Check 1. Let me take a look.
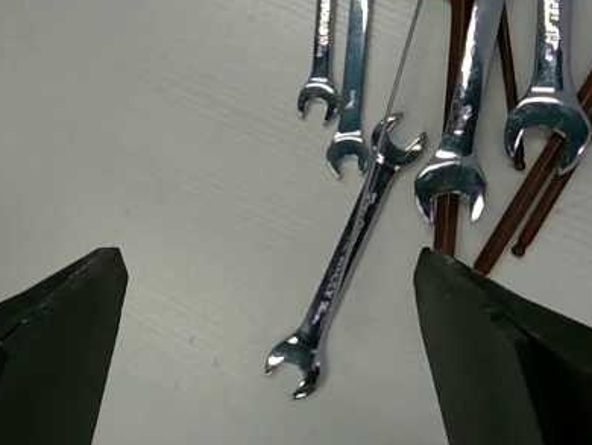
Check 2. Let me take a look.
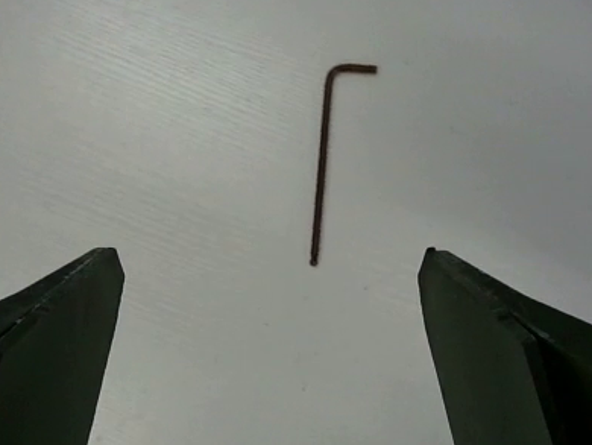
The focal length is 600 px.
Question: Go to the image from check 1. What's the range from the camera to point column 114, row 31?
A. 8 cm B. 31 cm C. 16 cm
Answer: B. 31 cm

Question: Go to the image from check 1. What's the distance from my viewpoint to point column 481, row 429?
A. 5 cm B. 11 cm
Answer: B. 11 cm

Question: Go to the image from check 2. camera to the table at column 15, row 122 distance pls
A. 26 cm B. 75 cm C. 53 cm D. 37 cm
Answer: D. 37 cm

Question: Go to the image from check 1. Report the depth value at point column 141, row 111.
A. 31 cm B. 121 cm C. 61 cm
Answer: A. 31 cm

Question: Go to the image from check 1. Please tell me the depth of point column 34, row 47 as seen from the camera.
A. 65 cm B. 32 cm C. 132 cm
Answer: B. 32 cm

